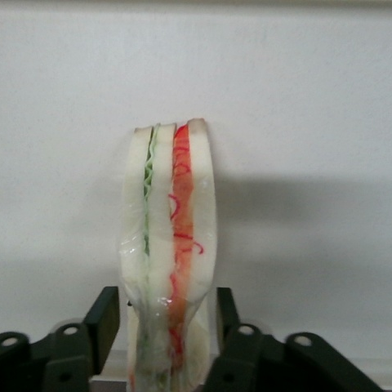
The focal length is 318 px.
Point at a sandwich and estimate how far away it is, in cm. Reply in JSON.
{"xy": [171, 205], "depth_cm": 15.5}
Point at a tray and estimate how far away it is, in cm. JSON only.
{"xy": [336, 98], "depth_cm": 20.0}
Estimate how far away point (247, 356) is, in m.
0.10
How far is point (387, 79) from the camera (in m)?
0.20
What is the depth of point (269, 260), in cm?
22.6
